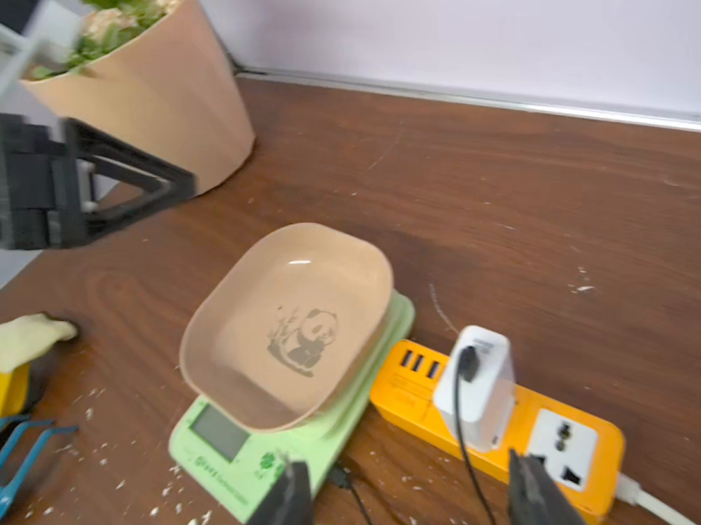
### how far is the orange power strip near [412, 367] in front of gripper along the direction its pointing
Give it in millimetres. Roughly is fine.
178 mm

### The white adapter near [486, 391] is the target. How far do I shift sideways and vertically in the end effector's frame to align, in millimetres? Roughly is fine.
right: 46 mm, down: 82 mm

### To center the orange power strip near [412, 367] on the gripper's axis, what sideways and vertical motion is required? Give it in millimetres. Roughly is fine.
right: 9 mm, down: 124 mm

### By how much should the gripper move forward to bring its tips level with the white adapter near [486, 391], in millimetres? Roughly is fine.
112 mm

